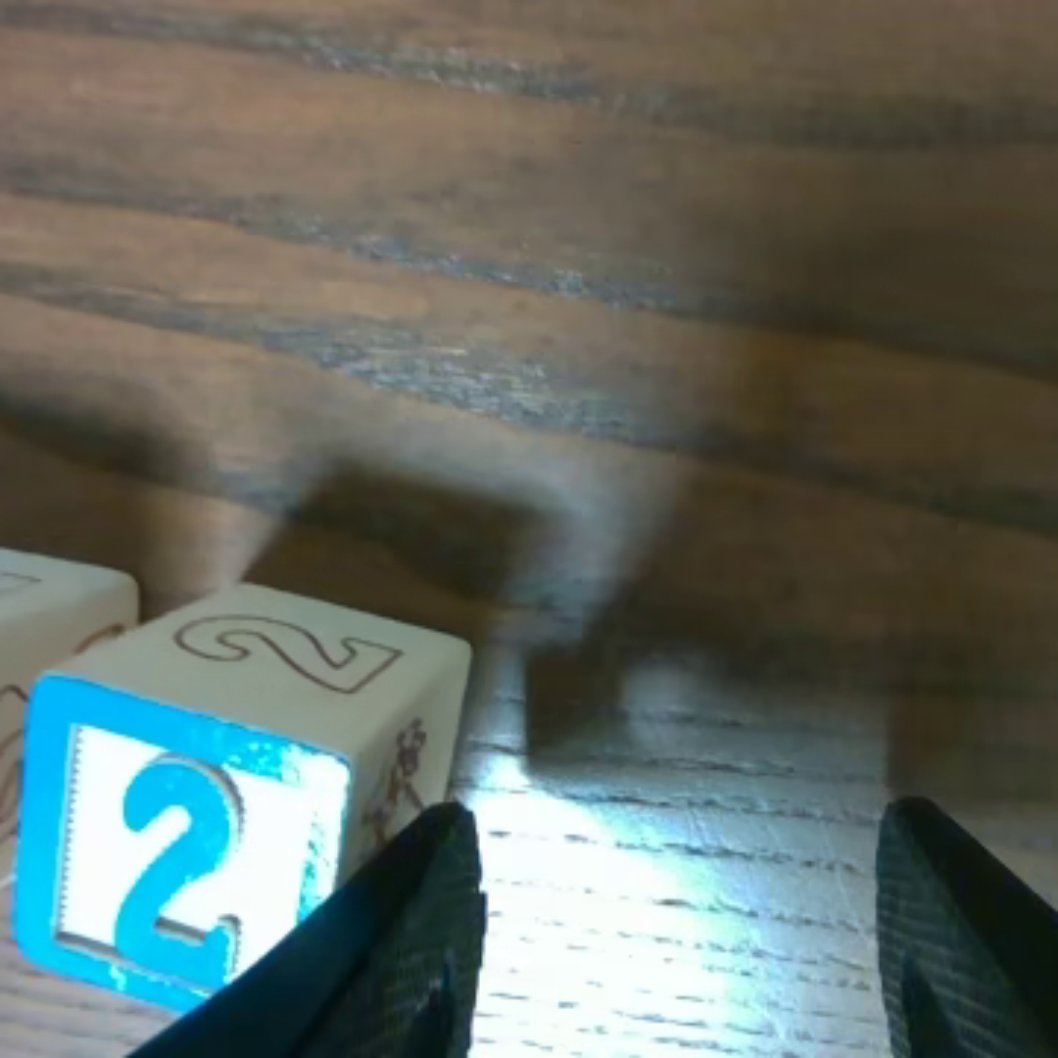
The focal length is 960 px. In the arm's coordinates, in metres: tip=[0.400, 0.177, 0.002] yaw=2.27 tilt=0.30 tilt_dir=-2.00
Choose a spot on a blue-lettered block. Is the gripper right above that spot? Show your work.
Blue-lettered block: at (242, 736)
Going straight down, the gripper lands at: (680, 819)
Gap right in the picture ≈ -0.034 m
Gap up in the picture ≈ 0.018 m
Picture right, in the arm's axes = (cos(yaw), sin(yaw)) = (cos(2.27), sin(2.27)) = (-0.644, 0.765)
Picture up, in the arm's axes = (-sin(yaw), cos(yaw)) = (-0.765, -0.644)
Move = gap right × picture right + gap up × picture up = -0.034 × (-0.644, 0.765) + 0.018 × (-0.765, -0.644) = (0.008, -0.038) m
Target = tip + move = (0.400, 0.177) + (0.008, -0.038) = (0.408, 0.139) m
Distance to move = √(0.008² + (-0.038)²) = 0.039 m
Lined up (within 0.02 m)? 0.039 ≥ 0.02, so no
